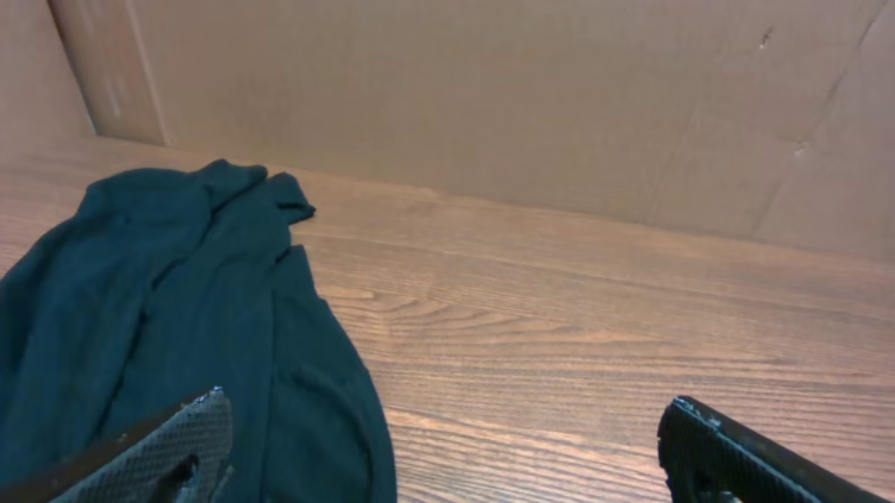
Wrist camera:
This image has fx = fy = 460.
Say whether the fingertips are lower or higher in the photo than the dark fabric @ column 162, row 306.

Lower.

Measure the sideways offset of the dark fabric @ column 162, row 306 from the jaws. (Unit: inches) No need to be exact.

Left by 8 inches.

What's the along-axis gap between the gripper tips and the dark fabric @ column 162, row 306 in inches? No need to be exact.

Roughly 8 inches.

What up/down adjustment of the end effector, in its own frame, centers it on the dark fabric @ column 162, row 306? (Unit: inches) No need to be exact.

Down by 4 inches.

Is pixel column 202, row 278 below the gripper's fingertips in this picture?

No.

